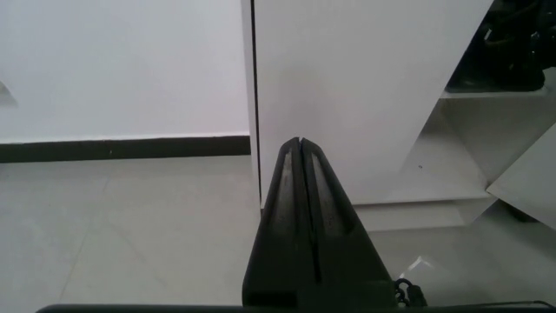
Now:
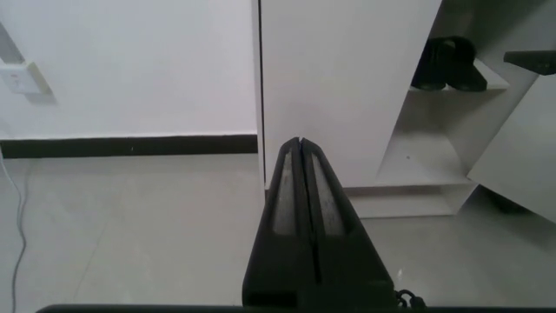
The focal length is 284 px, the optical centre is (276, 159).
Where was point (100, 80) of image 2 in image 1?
[65, 77]
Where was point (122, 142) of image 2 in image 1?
[98, 145]
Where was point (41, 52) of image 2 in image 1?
out of view
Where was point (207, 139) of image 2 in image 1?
[194, 141]
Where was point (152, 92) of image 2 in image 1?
[128, 91]
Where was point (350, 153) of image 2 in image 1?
[359, 169]
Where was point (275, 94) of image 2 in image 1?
[272, 108]
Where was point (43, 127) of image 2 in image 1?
[4, 130]
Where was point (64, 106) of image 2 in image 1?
[26, 107]
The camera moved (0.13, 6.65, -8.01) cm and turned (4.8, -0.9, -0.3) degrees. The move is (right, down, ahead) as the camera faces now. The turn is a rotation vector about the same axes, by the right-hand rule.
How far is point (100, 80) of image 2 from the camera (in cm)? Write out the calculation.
Same point in image 1: (65, 77)
Lens distortion: small
Corrected for the turn = (65, 77) rotated by (-4.8, 0.9, 0.3) degrees = (76, 102)
Disparity in x = 76 − 100 = -24 px
Pixels from centre = 76 − 276 = -200 px
Depth = (focal length × move right − pixels from centre × move ahead) ÷ disparity = (284 × 0.13 − (-200) × (-8.01)) ÷ (-24) = (36.92 − 1602) ÷ (-24) = -1565.08 ÷ (-24) = 65.2 cm
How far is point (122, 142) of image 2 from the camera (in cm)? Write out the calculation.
Same point in image 1: (98, 145)
Lens distortion: small
Corrected for the turn = (98, 145) rotated by (-4.8, 0.9, 0.3) degrees = (104, 168)
Disparity in y = 168 − 142 = 26 px
Pixels from centre = 168 − 159 = 9 px
Depth = (focal length × move down − pixels from centre × move ahead) ÷ disparity = (284 × 6.65 − 9 × (-8.01)) ÷ 26 = (1888.6 − (-72.09)) ÷ 26 = 1960.69 ÷ 26 = 75.4 cm
